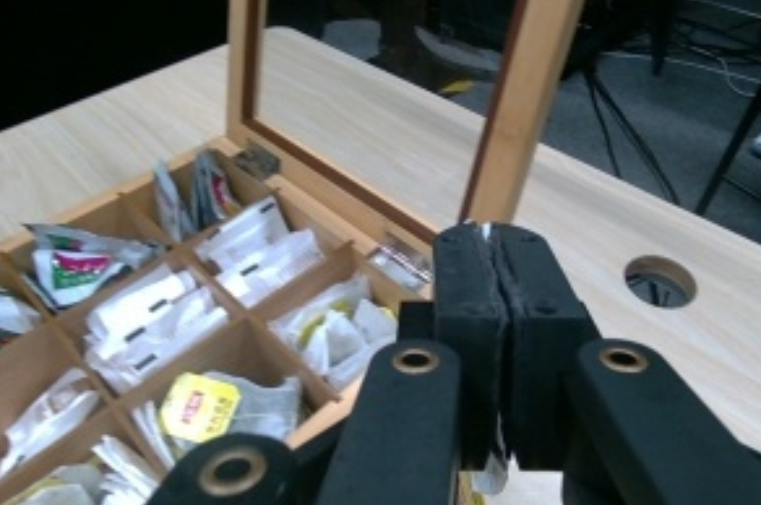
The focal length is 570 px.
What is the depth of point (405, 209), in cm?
31.6
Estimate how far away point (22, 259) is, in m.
0.321
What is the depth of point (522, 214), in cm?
45.3
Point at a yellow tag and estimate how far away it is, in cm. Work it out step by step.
Pixel: (201, 399)
Edges: (167, 398), (231, 420)
Span in pixels = √((231 − 167)² + (420 − 398)²) = 68 px
Physical span ≈ 3.2 cm
Distance from the camera = focal length × physical span ÷ span in pixels = 570 × 3.2 ÷ 68 = 26.8 cm
